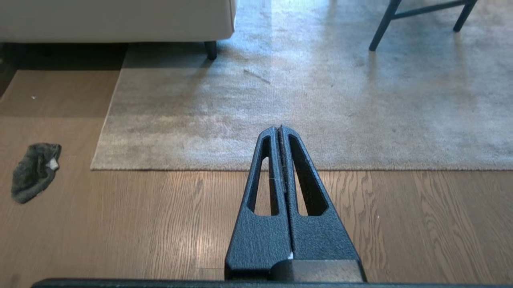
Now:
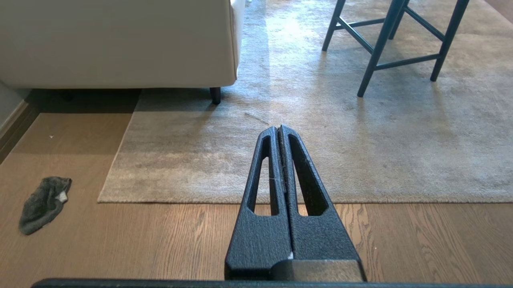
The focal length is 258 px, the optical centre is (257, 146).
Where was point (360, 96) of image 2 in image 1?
[372, 50]
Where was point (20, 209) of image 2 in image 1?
[10, 178]
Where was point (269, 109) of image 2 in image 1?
[270, 65]
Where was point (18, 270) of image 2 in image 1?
[18, 238]
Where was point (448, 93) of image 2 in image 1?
[472, 45]
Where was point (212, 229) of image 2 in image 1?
[211, 198]
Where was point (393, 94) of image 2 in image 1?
[409, 48]
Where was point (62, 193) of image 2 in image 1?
[52, 160]
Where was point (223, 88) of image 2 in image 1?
[219, 41]
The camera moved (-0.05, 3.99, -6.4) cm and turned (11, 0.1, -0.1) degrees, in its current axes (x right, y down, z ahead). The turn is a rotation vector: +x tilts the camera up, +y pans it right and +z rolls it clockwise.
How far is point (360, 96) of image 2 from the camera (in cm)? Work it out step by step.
Same point in image 1: (372, 50)
Lens distortion: small
Without the rotation = (372, 50) rotated by (-11, -0.1, 0.1) degrees = (366, 103)
Shift in y = 103 − 96 = 7 px, too small to triangulate
Estimated depth ≈ 109.9 cm
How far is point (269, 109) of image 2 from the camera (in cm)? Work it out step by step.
Same point in image 1: (270, 65)
Lens distortion: small
Without the rotation = (270, 65) rotated by (-11, -0.1, 0.1) degrees = (269, 117)
Shift in y = 117 − 109 = 8 px, too small to triangulate
Estimated depth ≈ 105.8 cm
